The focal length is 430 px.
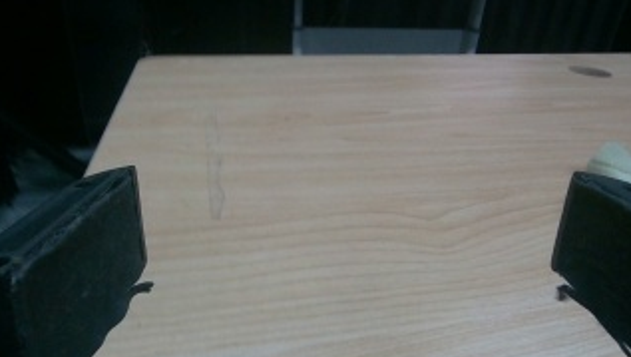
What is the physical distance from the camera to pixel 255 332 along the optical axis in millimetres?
177

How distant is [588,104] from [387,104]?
0.21 m

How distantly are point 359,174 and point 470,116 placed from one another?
0.532 feet

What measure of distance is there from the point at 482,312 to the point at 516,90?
353 millimetres

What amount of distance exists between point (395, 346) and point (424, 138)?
0.21m

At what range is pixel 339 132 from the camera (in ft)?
1.16

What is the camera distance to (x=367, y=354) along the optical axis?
0.17 meters

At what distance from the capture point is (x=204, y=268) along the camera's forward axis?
0.681 feet

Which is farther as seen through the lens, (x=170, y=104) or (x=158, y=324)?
(x=170, y=104)

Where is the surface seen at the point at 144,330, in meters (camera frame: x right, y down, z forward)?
(-0.070, 0.061, 0.174)

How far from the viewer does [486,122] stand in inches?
15.21

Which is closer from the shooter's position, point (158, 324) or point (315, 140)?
point (158, 324)

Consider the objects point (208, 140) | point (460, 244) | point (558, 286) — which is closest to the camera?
point (558, 286)

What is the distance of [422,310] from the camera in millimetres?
191

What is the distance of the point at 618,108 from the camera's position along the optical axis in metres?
0.44

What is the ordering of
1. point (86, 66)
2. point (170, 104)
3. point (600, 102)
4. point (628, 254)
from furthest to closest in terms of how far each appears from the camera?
point (86, 66), point (600, 102), point (170, 104), point (628, 254)

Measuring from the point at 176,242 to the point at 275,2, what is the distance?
4.194ft

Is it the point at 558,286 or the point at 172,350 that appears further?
the point at 558,286

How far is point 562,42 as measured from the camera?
5.279 ft

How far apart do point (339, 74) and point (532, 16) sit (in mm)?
1367

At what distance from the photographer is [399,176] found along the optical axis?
295mm

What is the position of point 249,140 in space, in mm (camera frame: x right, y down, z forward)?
(-51, -29, 333)

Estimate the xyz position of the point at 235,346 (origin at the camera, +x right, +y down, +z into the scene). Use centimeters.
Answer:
(-3.1, 6.6, 17.0)
